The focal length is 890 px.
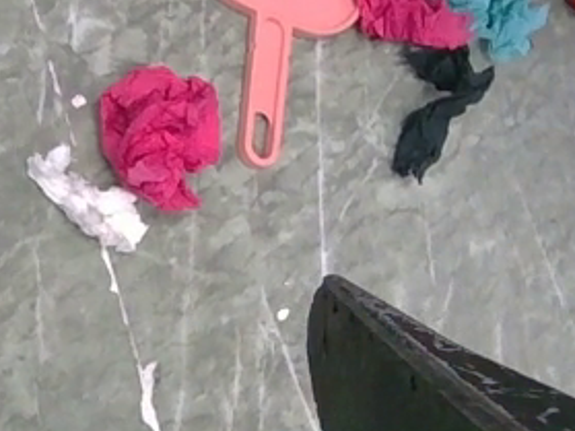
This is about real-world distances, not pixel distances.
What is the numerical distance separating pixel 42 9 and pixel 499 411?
13.22 inches

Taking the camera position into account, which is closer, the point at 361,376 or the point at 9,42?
the point at 361,376

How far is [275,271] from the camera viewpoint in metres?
0.444

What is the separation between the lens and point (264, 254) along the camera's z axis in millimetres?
442

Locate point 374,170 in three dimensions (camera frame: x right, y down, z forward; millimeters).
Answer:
(43, -25, 499)

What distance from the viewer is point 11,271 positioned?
35.6cm

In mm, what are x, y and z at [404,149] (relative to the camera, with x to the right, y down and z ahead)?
(61, -37, 511)

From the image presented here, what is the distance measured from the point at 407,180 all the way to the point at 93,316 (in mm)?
210

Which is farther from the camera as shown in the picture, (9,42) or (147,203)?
(147,203)

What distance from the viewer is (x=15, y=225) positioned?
0.360 m

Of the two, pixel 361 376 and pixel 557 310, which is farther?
pixel 557 310

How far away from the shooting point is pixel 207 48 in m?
0.442

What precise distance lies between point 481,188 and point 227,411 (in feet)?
0.728

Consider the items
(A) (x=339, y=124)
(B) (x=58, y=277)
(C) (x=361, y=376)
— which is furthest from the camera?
(A) (x=339, y=124)

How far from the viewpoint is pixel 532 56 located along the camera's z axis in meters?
0.608

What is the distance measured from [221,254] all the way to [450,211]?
0.161m

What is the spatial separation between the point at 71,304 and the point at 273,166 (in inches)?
5.28

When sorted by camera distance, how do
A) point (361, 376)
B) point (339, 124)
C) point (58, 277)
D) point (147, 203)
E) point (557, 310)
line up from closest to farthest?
point (361, 376) → point (58, 277) → point (147, 203) → point (339, 124) → point (557, 310)

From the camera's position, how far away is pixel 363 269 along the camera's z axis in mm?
481

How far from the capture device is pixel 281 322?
1.446 ft

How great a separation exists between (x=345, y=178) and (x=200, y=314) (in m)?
0.119

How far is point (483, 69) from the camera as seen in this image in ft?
1.883

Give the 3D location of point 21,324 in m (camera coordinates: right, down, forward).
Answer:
(-0.109, 0.045, 0.355)
